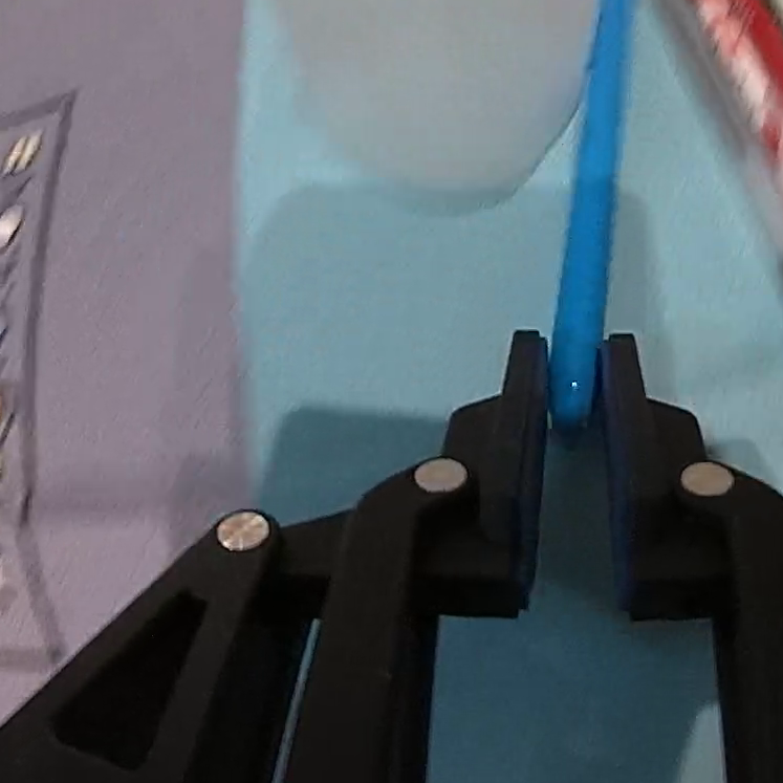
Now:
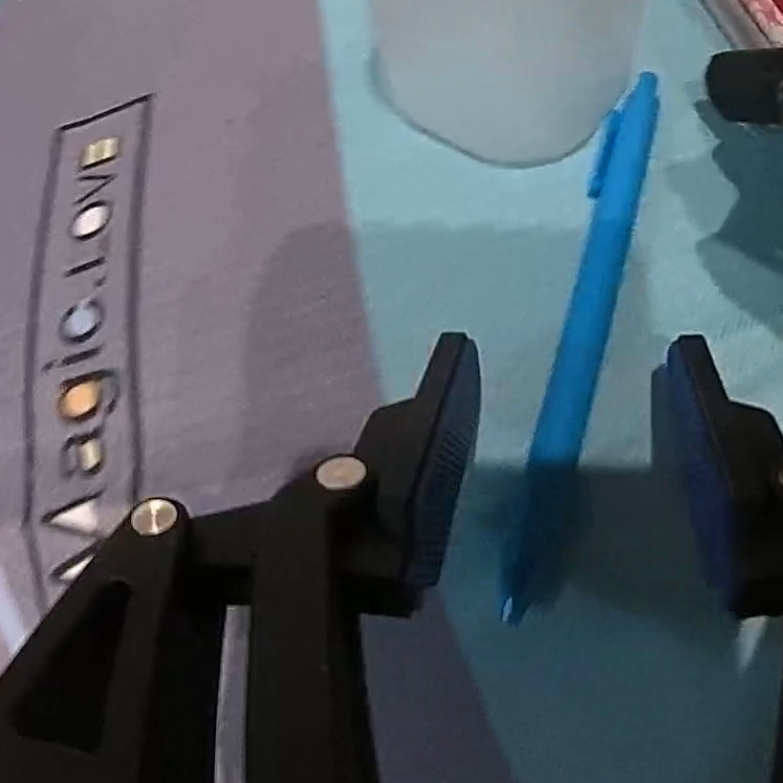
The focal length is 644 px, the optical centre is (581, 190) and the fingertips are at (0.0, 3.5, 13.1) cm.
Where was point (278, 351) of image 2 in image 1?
[164, 381]
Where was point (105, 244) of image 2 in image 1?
[15, 255]
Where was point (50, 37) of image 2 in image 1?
out of view
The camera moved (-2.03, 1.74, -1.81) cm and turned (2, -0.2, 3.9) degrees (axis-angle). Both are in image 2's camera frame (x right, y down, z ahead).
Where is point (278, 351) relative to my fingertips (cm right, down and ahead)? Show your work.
Same point in image 1: (164, 381)
Lens distortion: too large to triangulate
Estimated depth ≈ 13.2 cm
Right of the camera ≈ -6.9 cm
Down from the camera ≈ 3.7 cm
From the fingertips = (right, down, depth) − fingertips = (-6.9, 3.7, 13.2) − (0.0, 3.5, 13.1) = (-6.9, 0.2, 0.1) cm
Is that point where the fingertips would close? no
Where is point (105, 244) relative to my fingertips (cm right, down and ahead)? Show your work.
Same point in image 1: (15, 255)
Lens distortion: too large to triangulate
Estimated depth ≈ 14.2 cm
Right of the camera ≈ -13.2 cm
Down from the camera ≈ 1.5 cm
From the fingertips = (right, down, depth) − fingertips = (-13.2, 1.5, 14.2) − (0.0, 3.5, 13.1) = (-13.2, -2.0, 1.1) cm
Is that point where the fingertips would close? no
